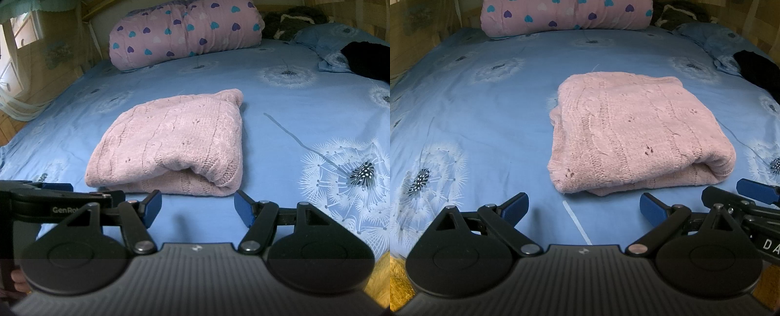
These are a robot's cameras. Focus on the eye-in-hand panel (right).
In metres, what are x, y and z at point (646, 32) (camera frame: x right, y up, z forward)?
(0.322, 0.633, 0.764)

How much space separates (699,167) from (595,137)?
0.125m

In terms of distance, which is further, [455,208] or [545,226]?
[545,226]

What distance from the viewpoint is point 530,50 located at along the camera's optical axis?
0.558 metres

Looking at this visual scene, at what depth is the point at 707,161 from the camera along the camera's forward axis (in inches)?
6.24

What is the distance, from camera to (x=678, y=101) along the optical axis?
20.5 cm

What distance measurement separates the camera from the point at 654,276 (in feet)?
0.148

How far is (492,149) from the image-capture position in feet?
0.783

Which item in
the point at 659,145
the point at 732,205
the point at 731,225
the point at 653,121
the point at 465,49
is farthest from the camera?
the point at 465,49

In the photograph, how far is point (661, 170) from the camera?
0.519ft

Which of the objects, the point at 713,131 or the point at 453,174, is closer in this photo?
the point at 713,131

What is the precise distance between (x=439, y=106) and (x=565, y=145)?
409 millimetres

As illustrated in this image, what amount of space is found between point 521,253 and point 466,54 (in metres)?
0.936

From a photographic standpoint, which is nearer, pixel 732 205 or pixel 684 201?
pixel 732 205

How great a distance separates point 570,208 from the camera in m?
0.180

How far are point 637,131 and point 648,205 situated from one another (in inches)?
2.98

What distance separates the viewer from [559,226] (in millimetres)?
167

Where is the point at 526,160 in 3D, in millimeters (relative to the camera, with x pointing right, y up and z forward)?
(-72, -9, 223)

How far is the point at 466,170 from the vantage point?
213 millimetres

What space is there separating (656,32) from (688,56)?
1.277 ft

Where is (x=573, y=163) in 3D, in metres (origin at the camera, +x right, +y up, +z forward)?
(-0.010, -0.009, 0.162)

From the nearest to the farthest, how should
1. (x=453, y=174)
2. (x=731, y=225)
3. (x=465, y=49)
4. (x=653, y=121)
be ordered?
(x=731, y=225) < (x=653, y=121) < (x=453, y=174) < (x=465, y=49)

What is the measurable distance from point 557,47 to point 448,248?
0.656m
